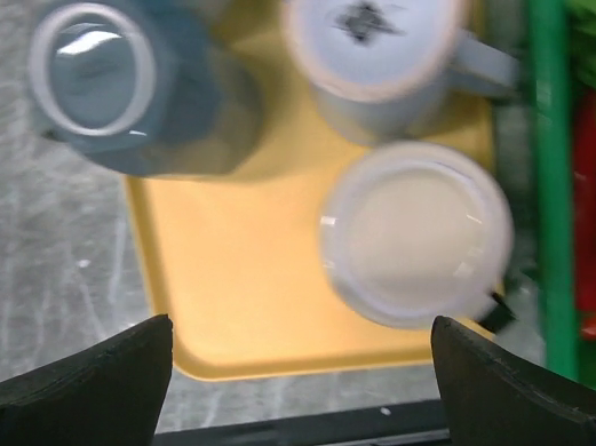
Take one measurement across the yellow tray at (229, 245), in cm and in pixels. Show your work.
Real size ≈ 13.3 cm
Edges: (139, 248), (334, 181)
Size in the image = √((334 − 139)² + (248 − 181)²) = 206 px
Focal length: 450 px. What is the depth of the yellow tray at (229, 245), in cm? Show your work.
Depth = focal length × real size / size in the image = 450 × 13.3 / 206 = 29.1 cm
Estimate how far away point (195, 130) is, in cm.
19.1
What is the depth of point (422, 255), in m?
0.19
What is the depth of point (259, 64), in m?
0.27
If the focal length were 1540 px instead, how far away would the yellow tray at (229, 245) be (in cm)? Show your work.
Depth = focal length × real size / size in the image = 1540 × 13.3 / 206 = 99.4 cm
